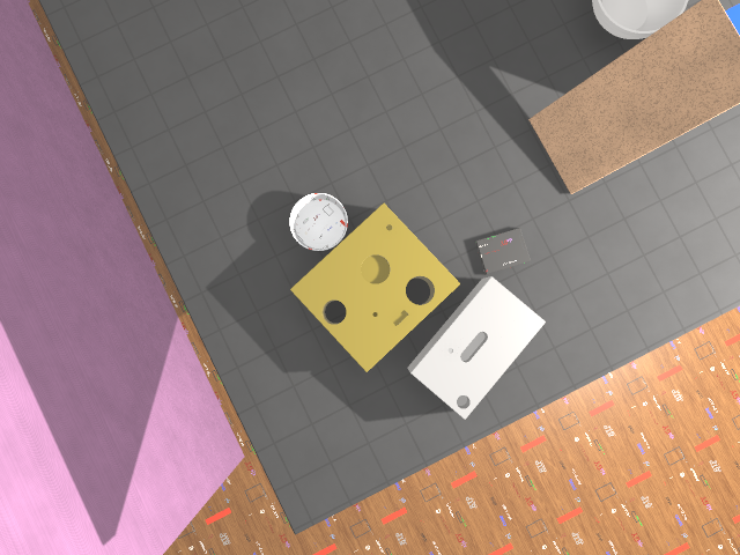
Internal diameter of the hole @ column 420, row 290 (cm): 3
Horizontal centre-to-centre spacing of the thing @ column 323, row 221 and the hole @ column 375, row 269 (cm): 9
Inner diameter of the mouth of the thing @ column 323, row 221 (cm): 7
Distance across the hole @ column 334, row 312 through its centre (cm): 3
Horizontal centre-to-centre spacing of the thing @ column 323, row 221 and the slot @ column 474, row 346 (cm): 23
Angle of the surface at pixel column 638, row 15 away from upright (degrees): 87
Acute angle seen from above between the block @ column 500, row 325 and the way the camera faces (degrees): 39
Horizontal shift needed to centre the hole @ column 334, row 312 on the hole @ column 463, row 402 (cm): 18
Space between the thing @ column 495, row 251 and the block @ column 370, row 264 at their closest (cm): 4
